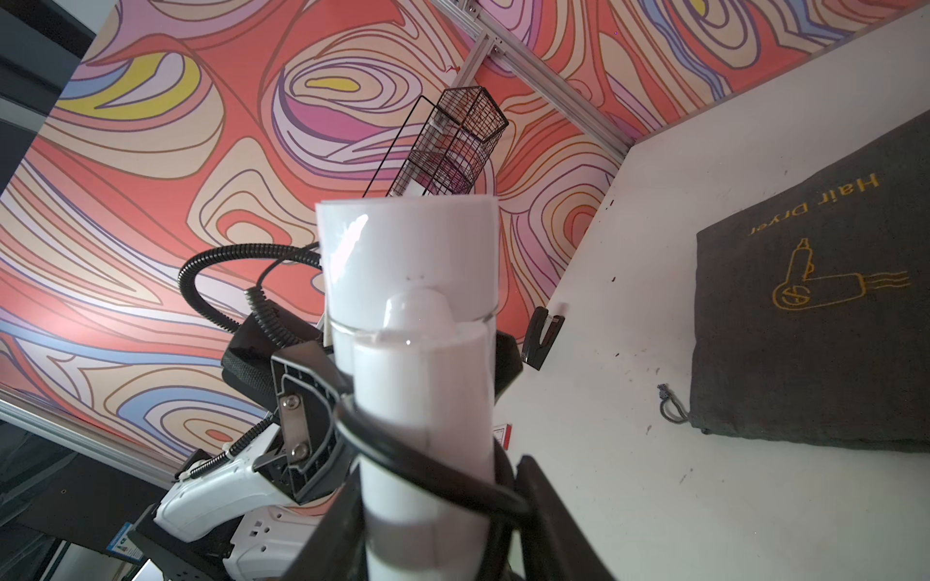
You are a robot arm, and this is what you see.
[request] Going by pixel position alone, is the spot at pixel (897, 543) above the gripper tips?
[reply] No.
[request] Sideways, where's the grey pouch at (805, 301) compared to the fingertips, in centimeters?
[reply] 30.7 cm to the right.
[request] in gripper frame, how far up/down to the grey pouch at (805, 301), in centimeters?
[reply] 4.6 cm down.
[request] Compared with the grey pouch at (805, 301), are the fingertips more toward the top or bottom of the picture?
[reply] Bottom.
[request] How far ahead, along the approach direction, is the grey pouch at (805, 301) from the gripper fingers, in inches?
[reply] 7.4 in.
